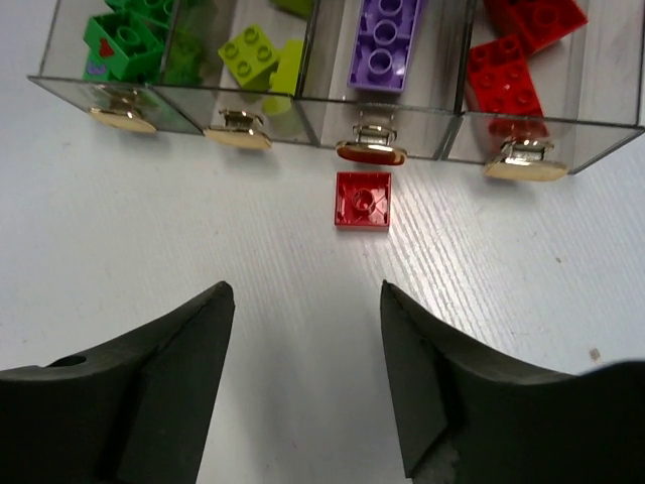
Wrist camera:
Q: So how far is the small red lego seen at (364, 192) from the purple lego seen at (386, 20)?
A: approximately 0.093m
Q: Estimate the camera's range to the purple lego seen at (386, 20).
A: approximately 0.213m
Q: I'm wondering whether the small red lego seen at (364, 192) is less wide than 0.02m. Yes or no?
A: no
